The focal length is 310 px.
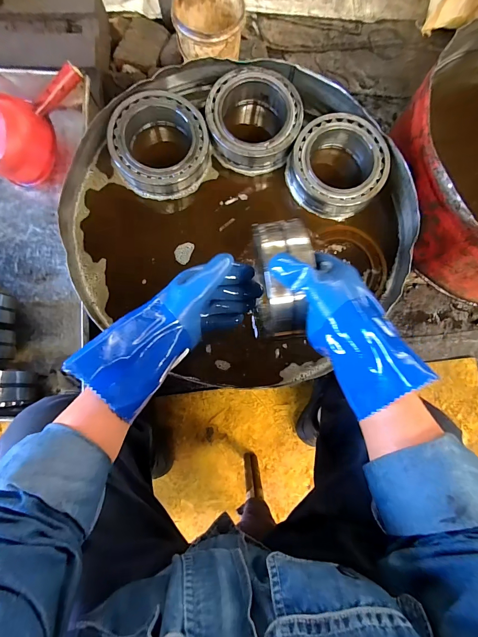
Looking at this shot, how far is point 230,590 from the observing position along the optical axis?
25.1 cm

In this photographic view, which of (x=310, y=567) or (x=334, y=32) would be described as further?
(x=334, y=32)

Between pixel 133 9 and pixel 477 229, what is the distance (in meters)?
1.06

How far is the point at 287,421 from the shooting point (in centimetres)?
80.8

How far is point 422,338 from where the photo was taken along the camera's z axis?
2.750ft

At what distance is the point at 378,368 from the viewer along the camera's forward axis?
30.9 centimetres

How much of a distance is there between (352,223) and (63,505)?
2.106 feet

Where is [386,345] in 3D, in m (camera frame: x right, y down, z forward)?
(0.146, 0.027, 0.310)

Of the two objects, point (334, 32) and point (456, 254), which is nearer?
point (456, 254)

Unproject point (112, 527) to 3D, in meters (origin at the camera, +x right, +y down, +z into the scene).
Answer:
(-0.153, 0.254, 0.380)

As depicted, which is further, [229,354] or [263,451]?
[263,451]

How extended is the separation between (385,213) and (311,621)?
59.4cm

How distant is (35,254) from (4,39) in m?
0.50

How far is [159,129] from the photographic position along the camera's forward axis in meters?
0.54

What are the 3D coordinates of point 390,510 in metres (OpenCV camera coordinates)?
(0.148, 0.187, 0.306)

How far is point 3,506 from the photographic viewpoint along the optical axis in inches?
10.39

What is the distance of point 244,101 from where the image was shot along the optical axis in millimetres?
547

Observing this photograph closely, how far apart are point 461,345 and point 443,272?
0.32 metres

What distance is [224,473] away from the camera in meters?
0.78

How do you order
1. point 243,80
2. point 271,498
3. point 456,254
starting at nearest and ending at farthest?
point 243,80
point 456,254
point 271,498

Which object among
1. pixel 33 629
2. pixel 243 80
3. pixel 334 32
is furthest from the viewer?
pixel 334 32

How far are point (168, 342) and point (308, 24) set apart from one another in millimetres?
1077

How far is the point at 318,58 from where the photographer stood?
0.91 m
